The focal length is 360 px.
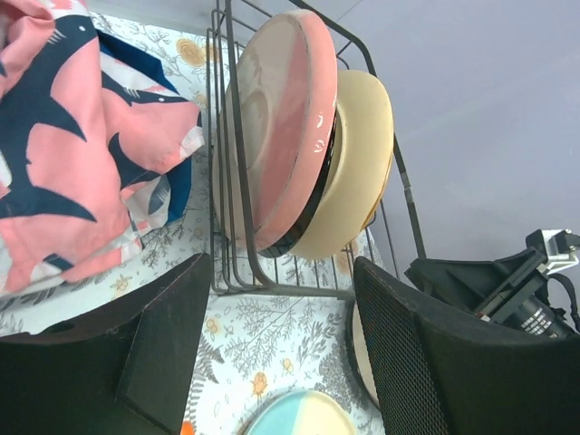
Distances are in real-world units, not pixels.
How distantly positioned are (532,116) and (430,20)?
0.683 ft

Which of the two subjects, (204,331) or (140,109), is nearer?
(140,109)

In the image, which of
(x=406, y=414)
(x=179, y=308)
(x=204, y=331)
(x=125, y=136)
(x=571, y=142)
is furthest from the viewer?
(x=571, y=142)

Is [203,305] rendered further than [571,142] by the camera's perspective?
No

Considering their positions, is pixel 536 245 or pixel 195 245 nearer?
pixel 195 245

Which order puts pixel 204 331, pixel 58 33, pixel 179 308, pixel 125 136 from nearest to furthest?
pixel 179 308 < pixel 58 33 < pixel 125 136 < pixel 204 331

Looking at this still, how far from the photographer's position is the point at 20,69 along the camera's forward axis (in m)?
0.195

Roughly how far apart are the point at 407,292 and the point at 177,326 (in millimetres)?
69

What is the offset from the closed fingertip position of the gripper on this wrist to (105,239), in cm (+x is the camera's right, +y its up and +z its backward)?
(-11.3, 0.6, -7.8)

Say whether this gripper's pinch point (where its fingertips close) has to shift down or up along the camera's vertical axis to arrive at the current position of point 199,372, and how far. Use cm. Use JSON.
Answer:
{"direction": "down", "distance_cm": 12.1}

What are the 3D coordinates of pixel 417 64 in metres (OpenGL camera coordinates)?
(0.215, 0.249, -0.563)

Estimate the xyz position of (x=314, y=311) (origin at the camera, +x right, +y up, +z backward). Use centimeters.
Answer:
(4.0, -11.6, -45.6)

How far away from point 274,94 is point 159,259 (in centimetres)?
18.1

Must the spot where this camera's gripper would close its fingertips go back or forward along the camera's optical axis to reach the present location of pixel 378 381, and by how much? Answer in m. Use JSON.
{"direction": "back", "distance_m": 0.040}

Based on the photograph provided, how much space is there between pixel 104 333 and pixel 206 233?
0.310m

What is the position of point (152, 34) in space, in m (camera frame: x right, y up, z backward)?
(-0.153, 0.218, -0.413)

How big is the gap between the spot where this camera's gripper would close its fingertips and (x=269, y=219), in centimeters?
11.9

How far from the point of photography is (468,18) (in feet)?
1.672

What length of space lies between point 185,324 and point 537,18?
0.588 metres

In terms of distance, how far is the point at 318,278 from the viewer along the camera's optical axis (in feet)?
1.588

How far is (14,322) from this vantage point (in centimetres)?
24.2

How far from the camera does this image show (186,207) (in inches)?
14.48

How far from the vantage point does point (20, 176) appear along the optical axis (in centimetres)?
20.7

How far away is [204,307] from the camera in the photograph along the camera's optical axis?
142mm

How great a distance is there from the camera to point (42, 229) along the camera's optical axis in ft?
0.664

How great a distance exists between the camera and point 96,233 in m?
0.221

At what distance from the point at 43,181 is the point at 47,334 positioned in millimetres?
179
